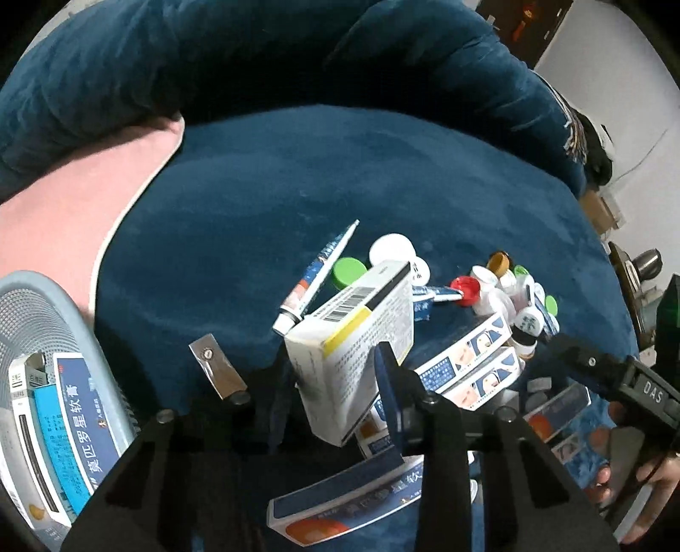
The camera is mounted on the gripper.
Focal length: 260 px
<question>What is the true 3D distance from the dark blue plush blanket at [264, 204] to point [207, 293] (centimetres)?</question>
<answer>11.1 centimetres</answer>
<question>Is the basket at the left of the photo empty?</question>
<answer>No, the basket contains several boxes.</answer>
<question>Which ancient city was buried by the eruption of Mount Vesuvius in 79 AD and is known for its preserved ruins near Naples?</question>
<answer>Pompeii</answer>
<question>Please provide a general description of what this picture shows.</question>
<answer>A black gripper is positioned around a white box on a dark blue plush surface scattered with boxes, tubes and bottles, with a light blue-grey basket holding further boxes at the left.</answer>
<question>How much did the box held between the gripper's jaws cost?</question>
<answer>The photo cannot show its price.</answer>
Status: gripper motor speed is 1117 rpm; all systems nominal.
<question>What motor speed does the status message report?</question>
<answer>1117 rpm</answer>
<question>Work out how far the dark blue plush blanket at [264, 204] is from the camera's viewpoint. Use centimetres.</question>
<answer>25.1 centimetres</answer>
